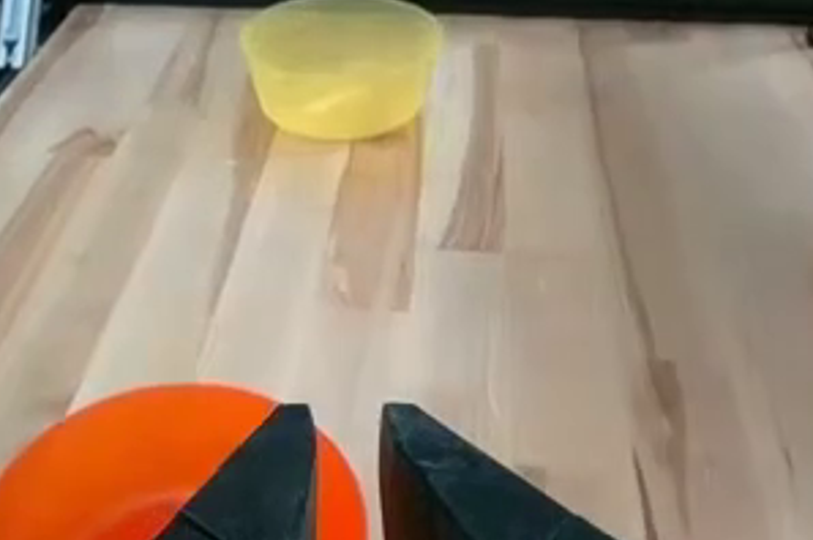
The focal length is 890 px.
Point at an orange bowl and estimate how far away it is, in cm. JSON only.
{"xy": [110, 470], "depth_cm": 31.0}
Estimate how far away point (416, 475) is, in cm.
8.7
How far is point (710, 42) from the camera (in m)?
0.592
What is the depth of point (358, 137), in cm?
51.3
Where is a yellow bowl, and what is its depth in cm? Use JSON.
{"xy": [342, 47], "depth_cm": 55.6}
